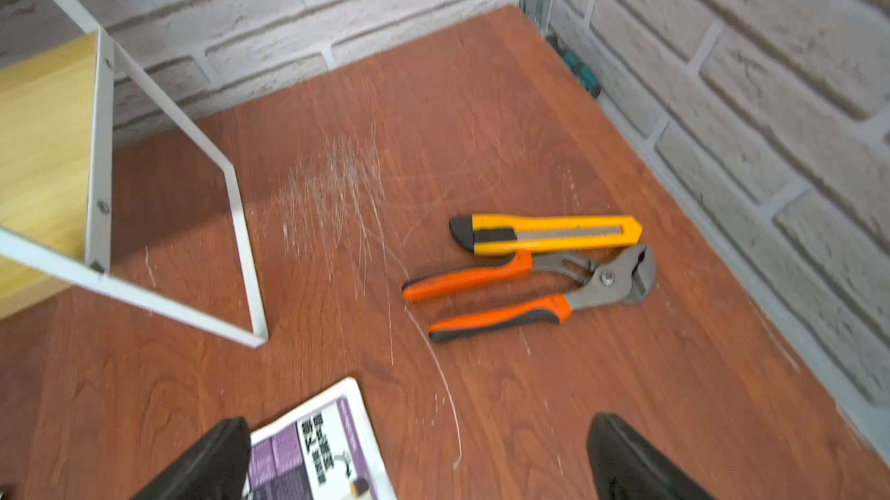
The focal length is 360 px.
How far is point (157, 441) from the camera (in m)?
0.282
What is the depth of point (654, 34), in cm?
33.0
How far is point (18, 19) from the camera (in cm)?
32.3
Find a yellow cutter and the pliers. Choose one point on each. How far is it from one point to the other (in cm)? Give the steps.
Yellow cutter: at (492, 235), depth ≈ 31.2 cm
Pliers: at (616, 281), depth ≈ 29.1 cm
Difference in the image plane ≈ 10.3 cm
Depth difference = 31.2 − 29.1 = 2.1 cm
Straight-line distance = √(difference in the image plane² + depth difference²) = √(10.3² + 2.1²) = 10.5 cm
